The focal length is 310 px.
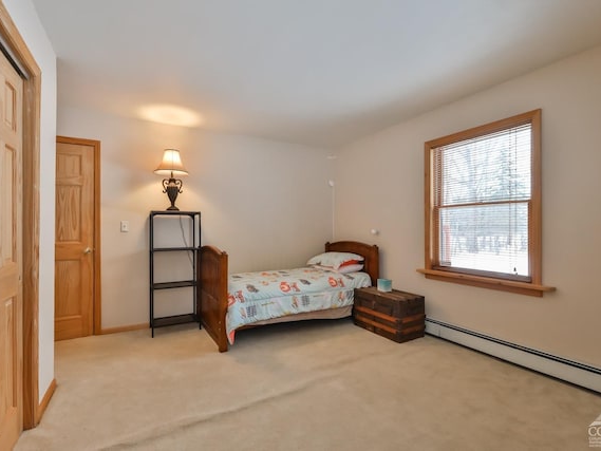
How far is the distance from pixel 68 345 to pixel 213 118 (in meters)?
2.74

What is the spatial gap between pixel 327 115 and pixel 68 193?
287 cm

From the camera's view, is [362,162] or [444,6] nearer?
[444,6]

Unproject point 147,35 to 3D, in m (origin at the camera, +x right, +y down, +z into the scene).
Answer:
(-1.01, -1.25, 1.99)

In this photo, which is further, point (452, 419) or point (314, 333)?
point (314, 333)

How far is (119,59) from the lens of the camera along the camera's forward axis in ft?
7.45

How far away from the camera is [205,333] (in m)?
3.34

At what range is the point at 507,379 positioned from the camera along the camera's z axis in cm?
240

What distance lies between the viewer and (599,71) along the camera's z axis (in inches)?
88.6

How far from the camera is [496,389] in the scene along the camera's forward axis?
2249 millimetres

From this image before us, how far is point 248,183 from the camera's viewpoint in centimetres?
418

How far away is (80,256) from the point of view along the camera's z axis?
3.16m

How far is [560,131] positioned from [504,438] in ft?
7.16

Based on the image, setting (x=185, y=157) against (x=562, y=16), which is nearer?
(x=562, y=16)

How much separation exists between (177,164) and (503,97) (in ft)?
10.5

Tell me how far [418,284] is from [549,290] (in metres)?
1.23

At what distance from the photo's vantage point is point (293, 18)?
6.13 ft

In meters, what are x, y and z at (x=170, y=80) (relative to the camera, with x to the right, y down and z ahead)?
(-1.11, -1.23, 2.60)

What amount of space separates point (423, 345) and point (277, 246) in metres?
2.21

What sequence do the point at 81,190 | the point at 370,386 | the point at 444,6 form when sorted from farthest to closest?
the point at 81,190, the point at 370,386, the point at 444,6

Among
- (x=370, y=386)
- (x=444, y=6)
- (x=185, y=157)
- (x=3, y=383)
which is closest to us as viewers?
(x=3, y=383)

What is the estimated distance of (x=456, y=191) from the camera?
319cm

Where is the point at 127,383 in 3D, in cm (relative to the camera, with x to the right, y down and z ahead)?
(-128, 117, 223)
